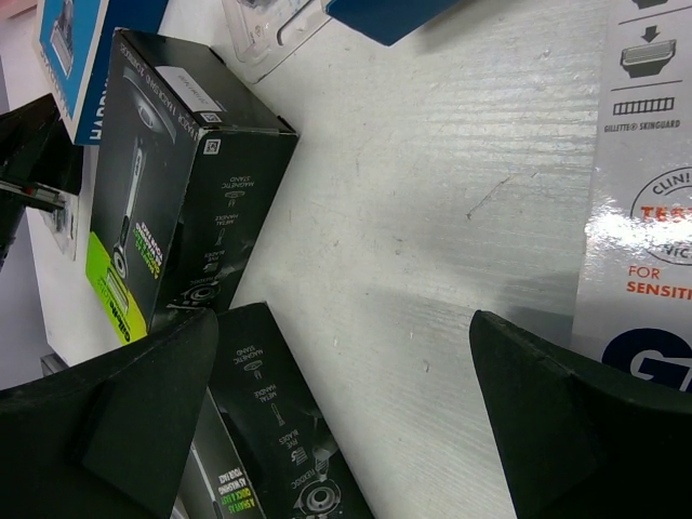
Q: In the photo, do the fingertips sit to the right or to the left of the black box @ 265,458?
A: right
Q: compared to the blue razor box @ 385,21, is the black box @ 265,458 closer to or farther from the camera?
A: farther
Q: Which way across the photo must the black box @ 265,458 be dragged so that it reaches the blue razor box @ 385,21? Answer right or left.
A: right
